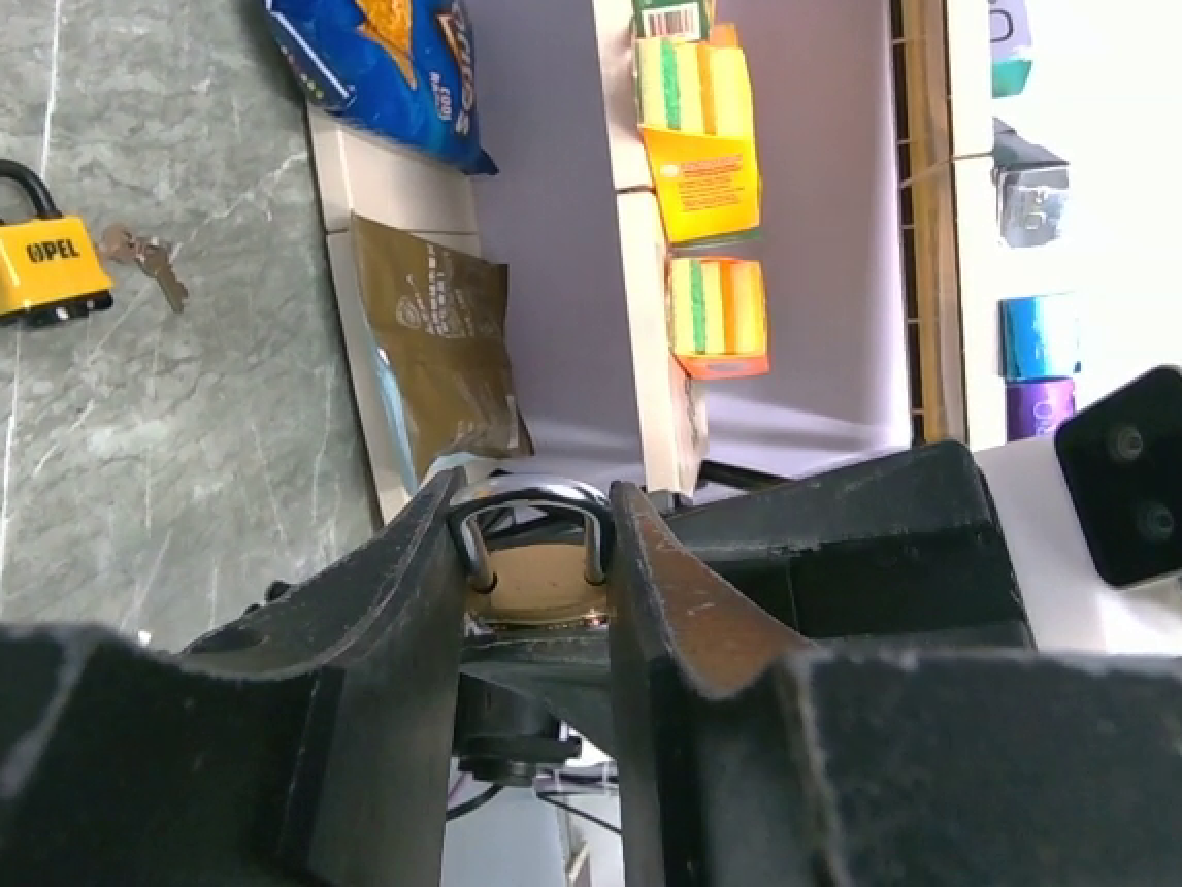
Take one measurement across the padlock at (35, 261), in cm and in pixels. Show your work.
Real size ≈ 7.1 cm
Edge pixels: (5, 159), (54, 323)
Size in pixels = √((54 - 5)² + (323 - 159)²) = 171 px
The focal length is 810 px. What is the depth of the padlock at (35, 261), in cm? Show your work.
Depth = focal length × real size / size in pixels = 810 × 7.1 / 171 = 33.6 cm
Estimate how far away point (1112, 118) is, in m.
0.64
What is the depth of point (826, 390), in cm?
75.7
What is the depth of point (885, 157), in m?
0.70
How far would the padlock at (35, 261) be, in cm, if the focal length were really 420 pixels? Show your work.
Depth = focal length × real size / size in pixels = 420 × 7.1 / 171 = 17.4 cm
